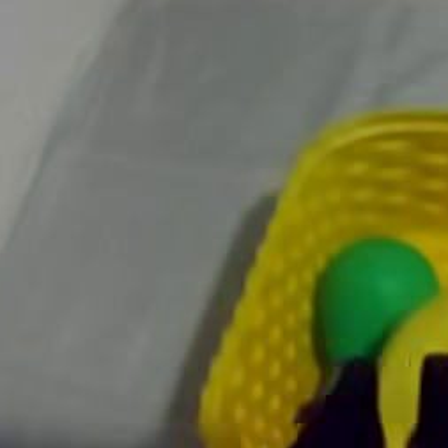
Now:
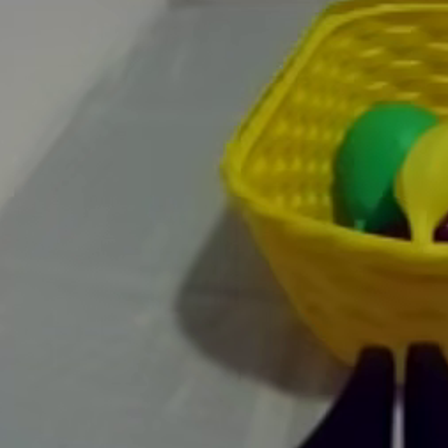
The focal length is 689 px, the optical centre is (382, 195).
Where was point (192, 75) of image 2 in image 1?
[166, 93]
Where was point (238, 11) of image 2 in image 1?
out of view
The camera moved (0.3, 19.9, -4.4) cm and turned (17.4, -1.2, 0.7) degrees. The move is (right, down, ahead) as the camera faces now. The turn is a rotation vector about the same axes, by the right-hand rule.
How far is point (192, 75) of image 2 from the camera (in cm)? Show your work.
Same point in image 1: (166, 93)
Lens distortion: too large to triangulate
Depth ≈ 61.0 cm
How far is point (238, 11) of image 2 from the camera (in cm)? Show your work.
Same point in image 1: out of view, so can't triangulate
Depth ≈ 71.2 cm
